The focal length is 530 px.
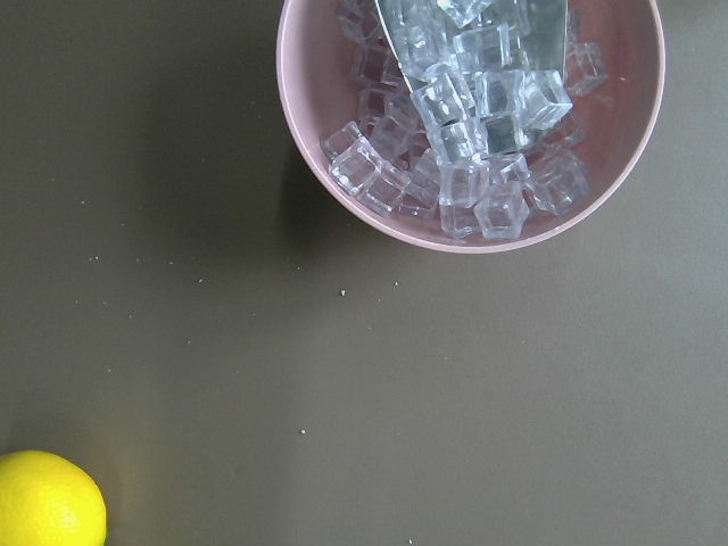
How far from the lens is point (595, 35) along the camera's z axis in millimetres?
311

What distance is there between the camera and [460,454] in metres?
0.365

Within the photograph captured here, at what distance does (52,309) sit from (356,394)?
0.219 m

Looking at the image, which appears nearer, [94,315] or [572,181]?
[572,181]

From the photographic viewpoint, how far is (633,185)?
36.7cm

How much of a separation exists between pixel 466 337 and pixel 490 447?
7.8 cm

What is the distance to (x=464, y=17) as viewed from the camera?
27.5 cm

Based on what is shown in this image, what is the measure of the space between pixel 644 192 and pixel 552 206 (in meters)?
0.121

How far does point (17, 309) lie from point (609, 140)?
0.399m

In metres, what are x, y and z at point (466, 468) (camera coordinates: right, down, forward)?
(0.070, 0.137, 0.365)

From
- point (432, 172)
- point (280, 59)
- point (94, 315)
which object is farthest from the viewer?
point (94, 315)

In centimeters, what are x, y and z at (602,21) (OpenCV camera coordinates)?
(13.8, -14.6, 30.6)

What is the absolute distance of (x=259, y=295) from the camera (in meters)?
0.365

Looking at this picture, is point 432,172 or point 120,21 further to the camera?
point 120,21

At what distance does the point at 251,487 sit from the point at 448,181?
0.809ft

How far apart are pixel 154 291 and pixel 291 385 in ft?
0.378

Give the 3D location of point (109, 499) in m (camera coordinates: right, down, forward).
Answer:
(-0.177, 0.158, 0.364)

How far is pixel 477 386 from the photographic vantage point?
14.39 inches

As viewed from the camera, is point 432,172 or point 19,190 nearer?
point 432,172

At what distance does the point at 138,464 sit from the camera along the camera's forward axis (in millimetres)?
364

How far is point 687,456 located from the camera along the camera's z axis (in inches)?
14.38

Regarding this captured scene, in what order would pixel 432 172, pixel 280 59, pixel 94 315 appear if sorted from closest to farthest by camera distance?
pixel 280 59, pixel 432 172, pixel 94 315

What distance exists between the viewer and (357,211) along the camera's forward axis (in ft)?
0.898
